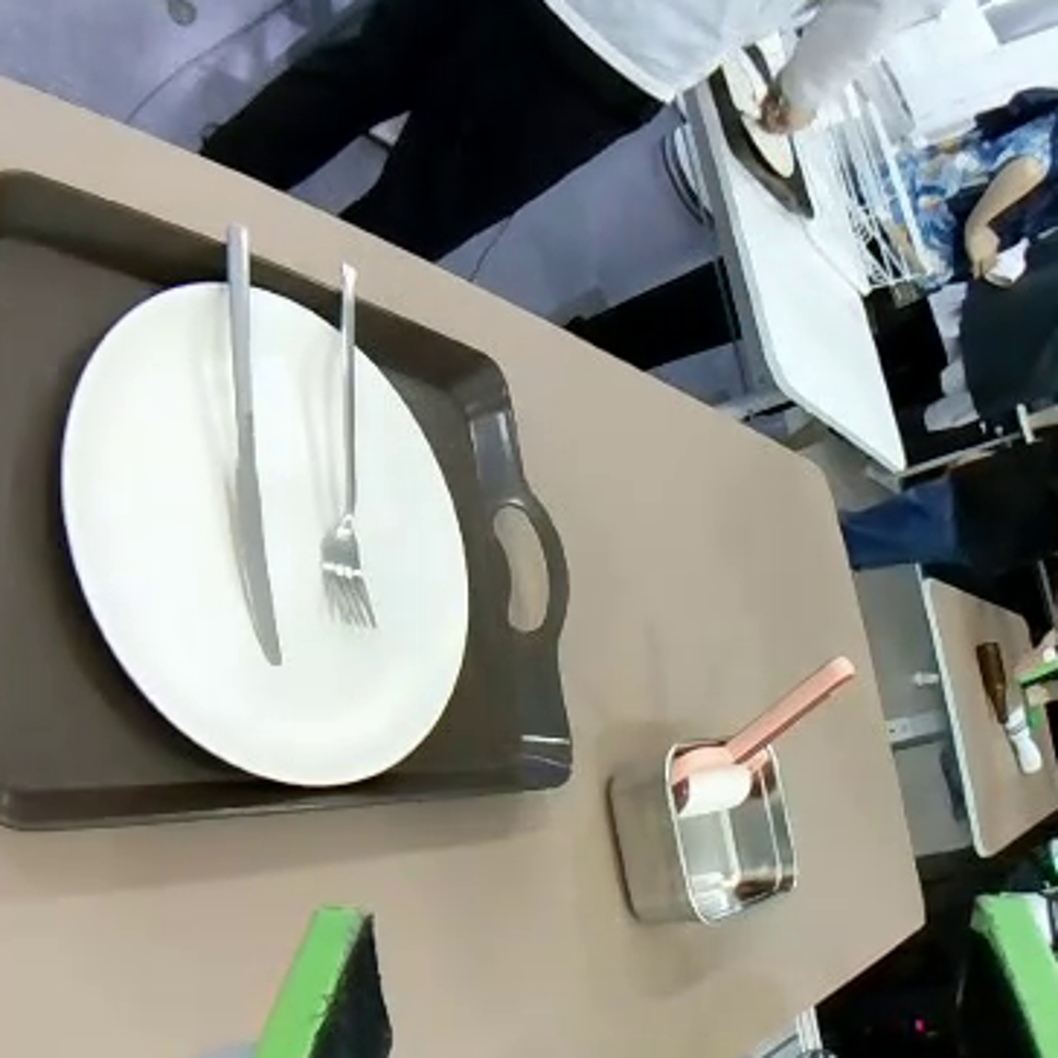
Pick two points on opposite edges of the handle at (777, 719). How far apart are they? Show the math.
Real span ≈ 10.9 cm
Edge pixels: (731, 757), (850, 660)
Span in the image = √((850 − 731)² + (757 − 660)²) = 154 px
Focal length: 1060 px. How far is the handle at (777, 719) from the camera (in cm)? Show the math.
Depth = focal length × real span / span in the image = 1060 × 10.9 / 154 = 75.0 cm
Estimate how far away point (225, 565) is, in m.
0.460
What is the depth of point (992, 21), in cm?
377.7
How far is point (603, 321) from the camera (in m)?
2.589
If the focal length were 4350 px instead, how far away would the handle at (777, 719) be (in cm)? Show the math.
Depth = focal length × real span / span in the image = 4350 × 10.9 / 154 = 307.9 cm
